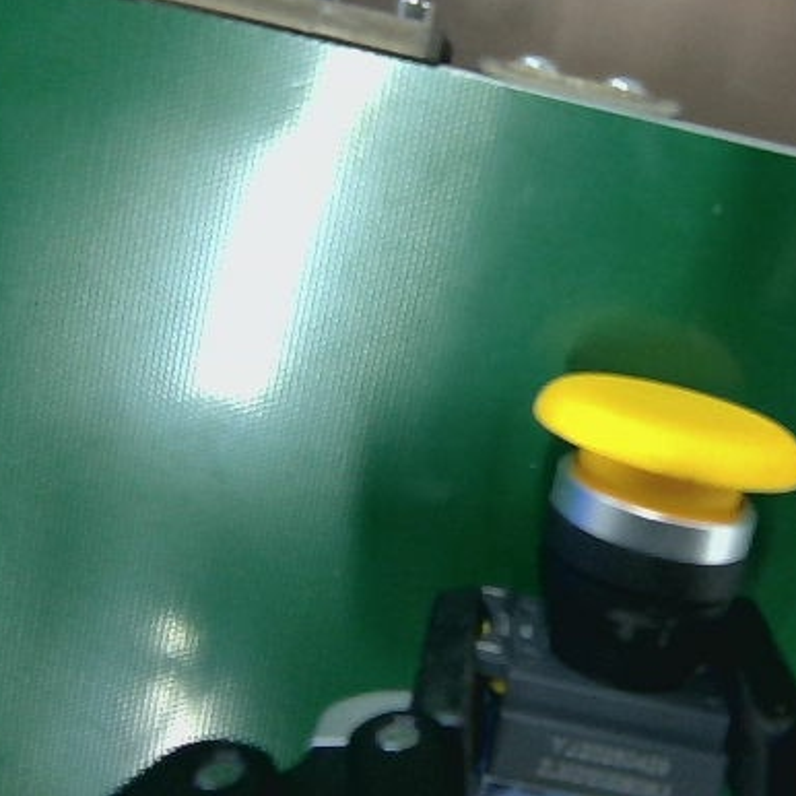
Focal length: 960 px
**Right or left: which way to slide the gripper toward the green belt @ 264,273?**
Easy: left.

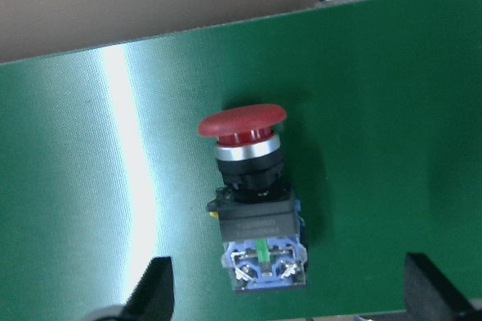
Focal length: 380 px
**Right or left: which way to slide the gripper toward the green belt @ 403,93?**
Easy: right.

